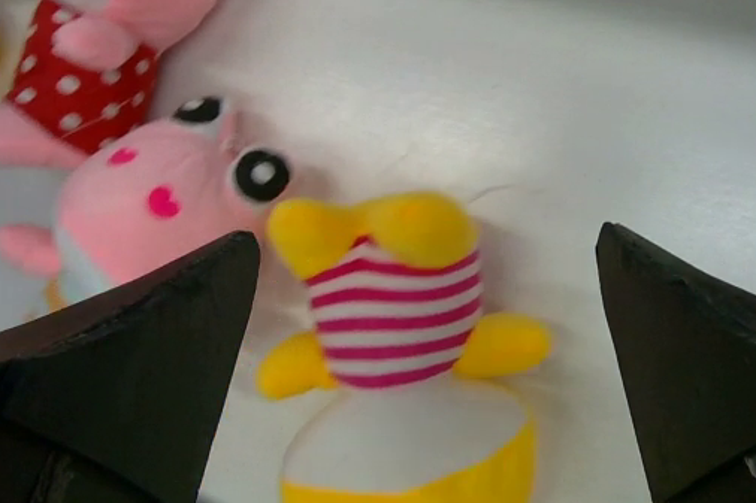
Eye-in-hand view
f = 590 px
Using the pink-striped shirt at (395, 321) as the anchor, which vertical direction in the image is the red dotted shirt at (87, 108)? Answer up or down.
Up.
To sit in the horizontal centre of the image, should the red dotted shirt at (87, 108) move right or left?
Right.
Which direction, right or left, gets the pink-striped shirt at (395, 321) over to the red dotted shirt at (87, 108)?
Left.
